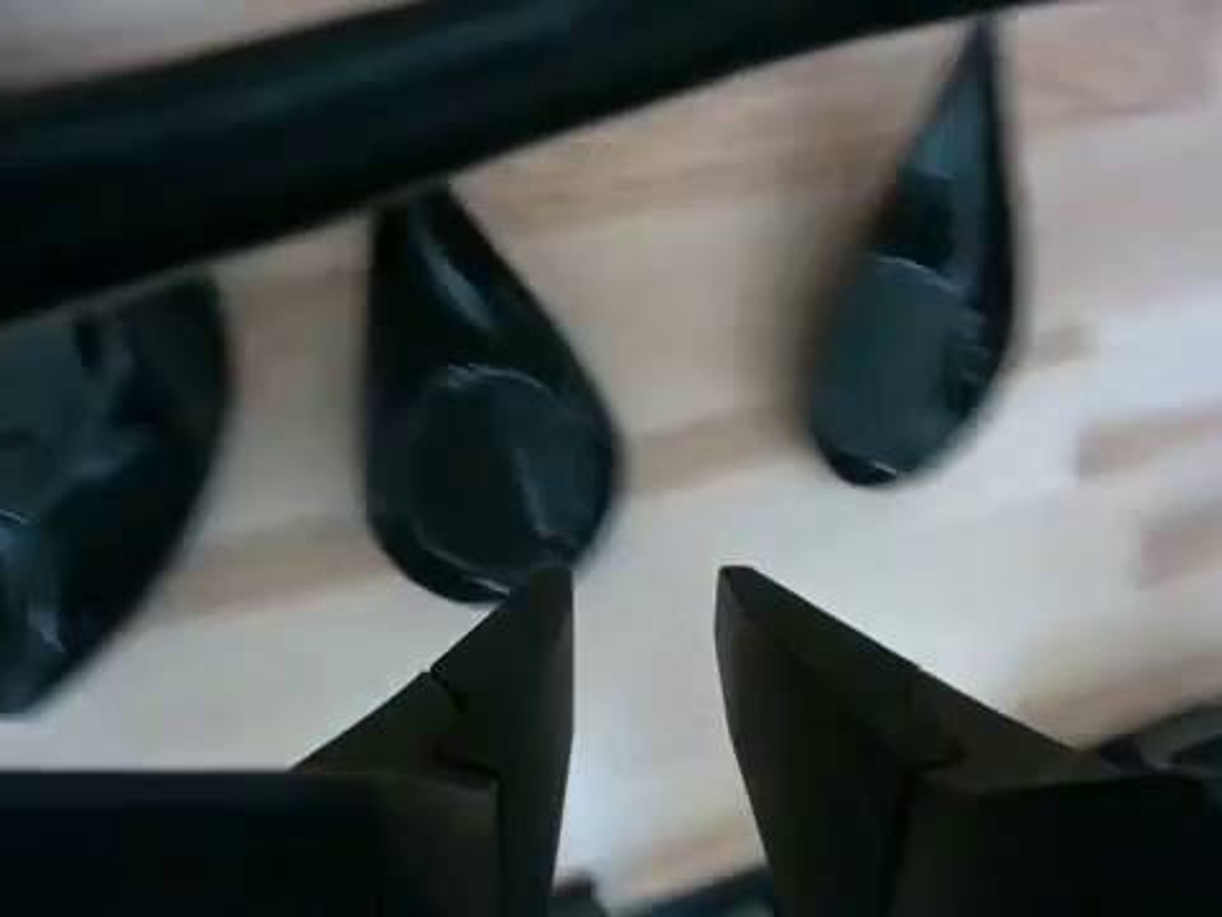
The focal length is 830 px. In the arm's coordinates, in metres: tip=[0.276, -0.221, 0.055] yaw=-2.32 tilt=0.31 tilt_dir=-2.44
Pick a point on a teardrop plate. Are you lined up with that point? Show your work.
Teardrop plate: at (482, 459)
Spot straight below the gripper: (535, 455)
Offset right in the image ≈ -0.010 m
Offset up in the image ≈ 0.000 m
Image right, in the arm's axes = (cos(yaw), sin(yaw)) = (cos(-2.32), sin(-2.32)) = (-0.681, -0.732)
Image up, in the arm's axes = (-sin(yaw), cos(yaw)) = (0.732, -0.681)
Move = offset right * image right + offset up * image up = -0.010 * (-0.681, -0.732) + 0.000 * (0.732, -0.681) = (0.007, 0.007) m
Target = tip + move = (0.276, -0.221) + (0.007, 0.007) = (0.283, -0.214) m
Length of the move = sqrt(0.007^2 + 0.007^2) = 0.010 m
Lined up (within 0.02 m)? 0.010 < 0.02, so yes
